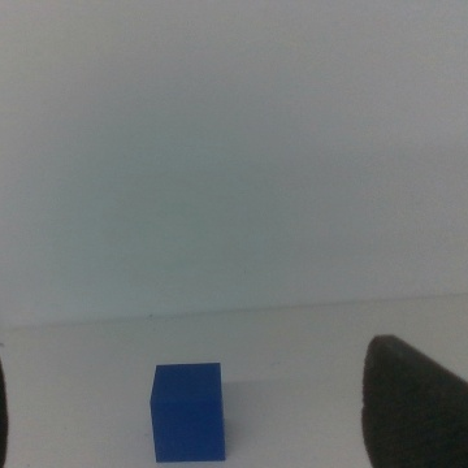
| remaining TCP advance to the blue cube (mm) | 241 |
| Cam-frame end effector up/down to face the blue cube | down |
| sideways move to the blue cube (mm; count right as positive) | 13 |
